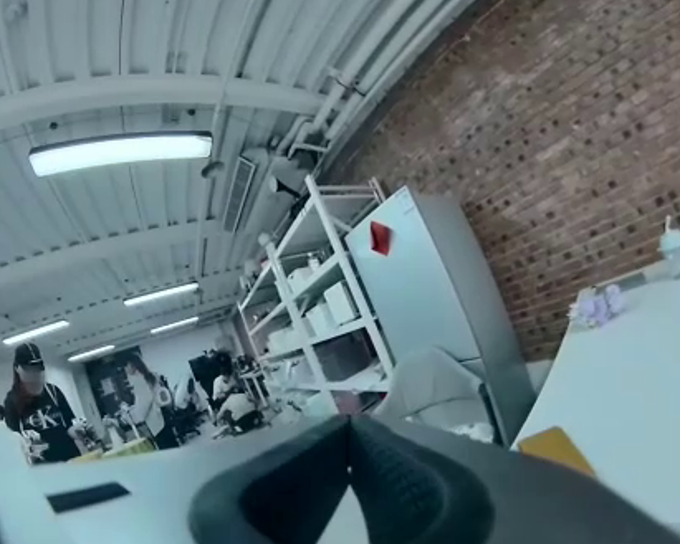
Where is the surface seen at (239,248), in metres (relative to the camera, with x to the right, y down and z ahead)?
(-1.766, -0.415, 4.218)

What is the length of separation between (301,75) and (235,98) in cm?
60.9

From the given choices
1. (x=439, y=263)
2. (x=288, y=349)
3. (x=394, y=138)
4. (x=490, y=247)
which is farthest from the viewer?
(x=288, y=349)

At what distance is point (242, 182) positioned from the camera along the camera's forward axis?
2.352m

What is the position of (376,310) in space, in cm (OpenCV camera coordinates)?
(21.6, 22.7, 145.8)

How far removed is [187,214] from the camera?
2.809m

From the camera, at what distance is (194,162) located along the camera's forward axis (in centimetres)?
217.0

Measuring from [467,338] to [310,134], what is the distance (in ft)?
6.464

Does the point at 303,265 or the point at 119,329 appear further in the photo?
the point at 119,329

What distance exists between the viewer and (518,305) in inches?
52.95

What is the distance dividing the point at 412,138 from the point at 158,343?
5.381 meters

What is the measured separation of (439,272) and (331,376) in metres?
1.445

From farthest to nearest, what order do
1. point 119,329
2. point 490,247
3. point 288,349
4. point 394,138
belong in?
point 119,329, point 288,349, point 394,138, point 490,247

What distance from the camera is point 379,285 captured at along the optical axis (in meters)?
1.399

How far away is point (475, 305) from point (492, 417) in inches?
20.69

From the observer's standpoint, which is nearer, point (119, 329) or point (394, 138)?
point (394, 138)

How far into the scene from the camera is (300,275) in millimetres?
2116

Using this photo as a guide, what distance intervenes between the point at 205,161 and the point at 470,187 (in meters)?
2.360

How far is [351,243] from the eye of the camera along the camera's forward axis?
1515 mm

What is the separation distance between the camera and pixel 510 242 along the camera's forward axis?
1336 mm

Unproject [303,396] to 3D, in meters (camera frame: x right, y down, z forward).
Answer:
(-0.393, 1.305, 2.437)

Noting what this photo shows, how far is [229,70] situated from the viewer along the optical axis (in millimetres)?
1422

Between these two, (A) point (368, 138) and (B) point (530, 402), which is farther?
(A) point (368, 138)
